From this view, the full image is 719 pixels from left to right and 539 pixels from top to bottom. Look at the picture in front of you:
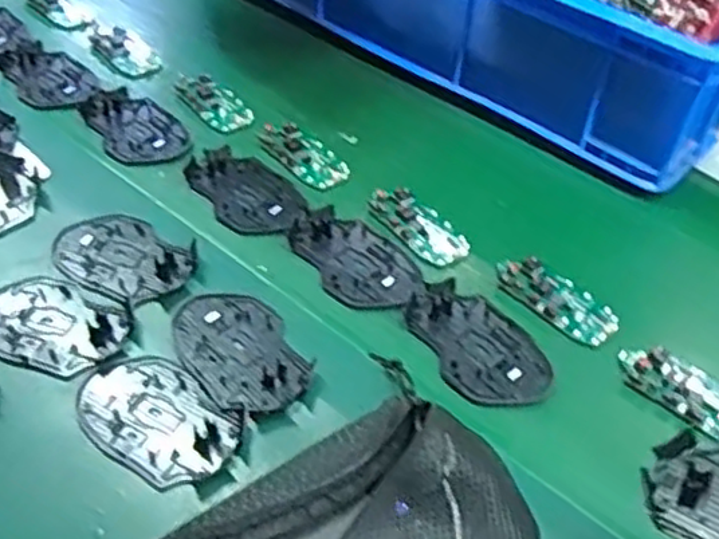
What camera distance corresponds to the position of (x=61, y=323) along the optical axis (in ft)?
1.849

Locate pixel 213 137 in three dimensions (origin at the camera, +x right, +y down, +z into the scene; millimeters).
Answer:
(-134, -121, 733)

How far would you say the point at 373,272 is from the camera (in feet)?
2.030

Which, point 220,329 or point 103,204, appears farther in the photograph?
point 103,204

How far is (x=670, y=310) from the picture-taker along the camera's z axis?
2.471 ft

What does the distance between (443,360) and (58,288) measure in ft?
0.937

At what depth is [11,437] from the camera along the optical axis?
0.501 metres

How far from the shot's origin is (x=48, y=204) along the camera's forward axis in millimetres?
651

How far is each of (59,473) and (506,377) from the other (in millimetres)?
298

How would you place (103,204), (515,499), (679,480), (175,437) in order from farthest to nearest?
(103,204)
(175,437)
(515,499)
(679,480)

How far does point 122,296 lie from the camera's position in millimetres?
580

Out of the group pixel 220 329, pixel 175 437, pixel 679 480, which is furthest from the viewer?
pixel 220 329

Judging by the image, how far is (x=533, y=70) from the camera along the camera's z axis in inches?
28.62

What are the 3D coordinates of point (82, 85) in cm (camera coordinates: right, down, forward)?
(-27.1, -18.0, 77.6)

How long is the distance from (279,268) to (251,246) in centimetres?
3.3

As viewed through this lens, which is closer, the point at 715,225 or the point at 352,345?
the point at 352,345

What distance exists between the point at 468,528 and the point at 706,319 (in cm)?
42.5

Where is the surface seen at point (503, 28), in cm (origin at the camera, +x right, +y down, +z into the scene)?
(12.9, -21.6, 72.3)

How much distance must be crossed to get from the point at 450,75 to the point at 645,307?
0.954 ft

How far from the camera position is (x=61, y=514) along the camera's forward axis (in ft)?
1.535

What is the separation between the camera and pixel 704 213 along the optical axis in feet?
2.431

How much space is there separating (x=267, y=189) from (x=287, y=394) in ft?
0.726

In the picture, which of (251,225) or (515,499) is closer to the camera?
(515,499)
